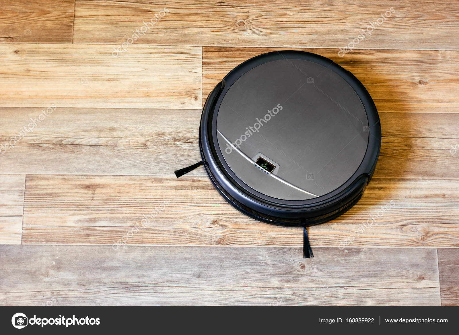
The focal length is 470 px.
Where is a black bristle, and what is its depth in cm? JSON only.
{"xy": [306, 245], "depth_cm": 84.4}
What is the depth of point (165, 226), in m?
0.86
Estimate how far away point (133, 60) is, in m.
0.92
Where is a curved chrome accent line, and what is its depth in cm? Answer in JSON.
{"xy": [270, 175], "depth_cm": 80.6}
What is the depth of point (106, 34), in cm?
92.9
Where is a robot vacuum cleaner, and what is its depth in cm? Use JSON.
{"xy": [289, 139], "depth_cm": 81.8}
